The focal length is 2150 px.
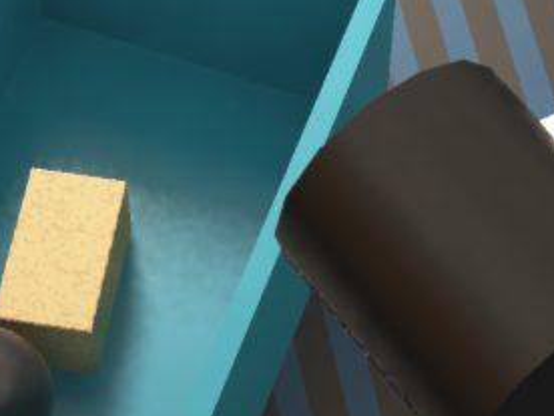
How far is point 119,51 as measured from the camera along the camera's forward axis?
1.133 m

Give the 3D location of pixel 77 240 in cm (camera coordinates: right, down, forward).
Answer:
(-9.5, 1.5, 102.2)

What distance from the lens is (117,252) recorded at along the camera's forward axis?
1042 millimetres

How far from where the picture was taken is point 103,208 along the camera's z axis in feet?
3.381

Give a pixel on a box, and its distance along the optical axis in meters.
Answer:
(65, 268), 1.014 meters

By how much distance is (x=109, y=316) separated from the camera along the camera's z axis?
1047 millimetres

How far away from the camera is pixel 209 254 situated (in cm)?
107.1

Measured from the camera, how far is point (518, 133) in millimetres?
563

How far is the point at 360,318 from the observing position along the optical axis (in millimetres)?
564

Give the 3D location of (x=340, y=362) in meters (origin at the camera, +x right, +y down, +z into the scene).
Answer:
(0.031, 0.075, 1.044)

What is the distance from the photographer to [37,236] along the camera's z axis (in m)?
1.023
